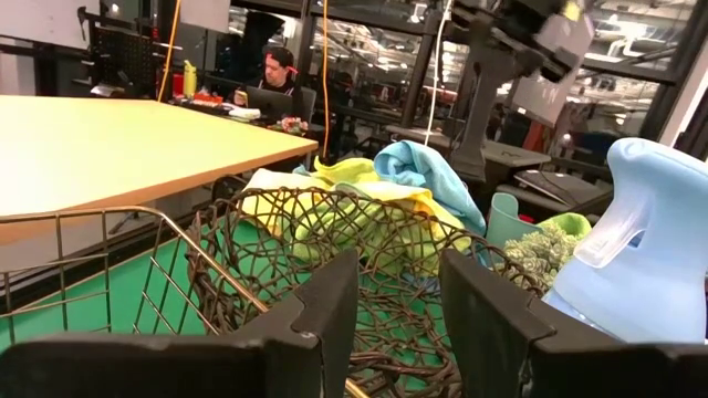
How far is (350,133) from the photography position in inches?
139.44

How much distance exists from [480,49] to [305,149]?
2.540ft

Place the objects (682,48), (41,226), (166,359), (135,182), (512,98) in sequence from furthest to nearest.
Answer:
(682,48)
(512,98)
(135,182)
(41,226)
(166,359)

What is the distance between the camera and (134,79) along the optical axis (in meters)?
2.112

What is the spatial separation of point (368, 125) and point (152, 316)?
10.770ft

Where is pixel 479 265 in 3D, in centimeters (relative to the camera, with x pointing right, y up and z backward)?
(3.0, -1.6, -8.9)

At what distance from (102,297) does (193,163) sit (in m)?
0.450

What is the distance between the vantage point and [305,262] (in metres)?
0.468

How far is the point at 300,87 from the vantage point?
9.354 ft

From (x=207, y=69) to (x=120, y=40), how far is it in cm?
149.3

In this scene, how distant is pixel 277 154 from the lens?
1.012 meters

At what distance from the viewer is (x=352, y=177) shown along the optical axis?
550 mm

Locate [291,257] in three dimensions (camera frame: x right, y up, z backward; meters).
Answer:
(-0.082, -0.068, -0.449)

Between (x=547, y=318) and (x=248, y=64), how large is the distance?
3886 millimetres

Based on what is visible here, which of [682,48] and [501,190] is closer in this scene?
[501,190]

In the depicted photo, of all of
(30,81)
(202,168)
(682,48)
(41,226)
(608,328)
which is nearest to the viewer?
(608,328)

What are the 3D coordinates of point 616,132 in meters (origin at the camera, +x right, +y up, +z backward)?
(2.275, 0.620, -3.112)

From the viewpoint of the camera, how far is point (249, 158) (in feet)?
2.919

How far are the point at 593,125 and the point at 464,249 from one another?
11.315 feet

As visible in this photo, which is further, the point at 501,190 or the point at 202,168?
the point at 501,190

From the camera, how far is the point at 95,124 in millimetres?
883

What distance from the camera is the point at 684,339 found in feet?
0.410

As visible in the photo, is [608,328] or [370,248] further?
[370,248]
